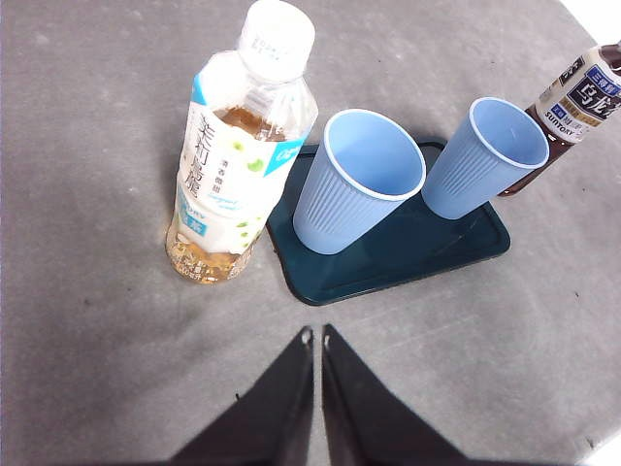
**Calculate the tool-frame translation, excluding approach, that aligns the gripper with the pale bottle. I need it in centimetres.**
4.1 centimetres to the left, 3.2 centimetres up

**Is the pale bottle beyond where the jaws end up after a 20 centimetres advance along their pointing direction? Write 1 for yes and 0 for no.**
0

